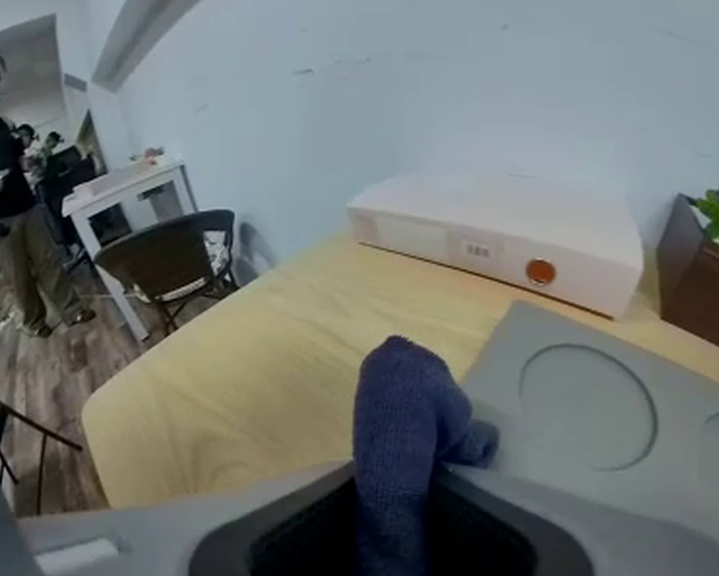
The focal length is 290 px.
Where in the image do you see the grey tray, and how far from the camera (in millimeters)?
(667, 371), 117 millimeters

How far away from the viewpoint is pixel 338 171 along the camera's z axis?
691 millimetres

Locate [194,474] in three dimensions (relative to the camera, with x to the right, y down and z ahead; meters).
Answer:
(-0.115, 0.120, 0.164)

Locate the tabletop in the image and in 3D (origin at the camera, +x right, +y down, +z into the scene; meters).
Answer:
(229, 381), at (-0.109, 0.074, 0.228)

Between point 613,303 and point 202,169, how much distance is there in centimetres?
143.4

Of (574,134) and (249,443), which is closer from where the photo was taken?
(249,443)

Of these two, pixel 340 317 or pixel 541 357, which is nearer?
pixel 541 357

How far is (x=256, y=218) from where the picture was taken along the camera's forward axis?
1.060 metres

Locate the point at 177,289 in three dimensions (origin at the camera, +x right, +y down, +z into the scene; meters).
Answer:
(-0.661, -0.004, 1.001)

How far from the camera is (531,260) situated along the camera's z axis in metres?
0.245

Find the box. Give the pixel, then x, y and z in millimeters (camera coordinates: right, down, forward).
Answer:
(495, 243), at (129, -45, 263)

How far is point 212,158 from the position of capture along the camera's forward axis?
108.2 cm

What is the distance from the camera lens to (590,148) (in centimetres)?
33.1

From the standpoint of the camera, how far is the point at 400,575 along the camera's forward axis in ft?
0.227

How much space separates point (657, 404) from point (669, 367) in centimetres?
3.6

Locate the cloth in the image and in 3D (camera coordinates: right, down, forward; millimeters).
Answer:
(400, 414), at (12, 40, 87)

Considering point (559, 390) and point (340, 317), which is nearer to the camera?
point (559, 390)

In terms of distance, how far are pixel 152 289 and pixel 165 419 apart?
3.047 feet

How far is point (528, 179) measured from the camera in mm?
396

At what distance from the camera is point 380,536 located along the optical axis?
74 millimetres

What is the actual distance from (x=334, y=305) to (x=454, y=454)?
0.213 meters
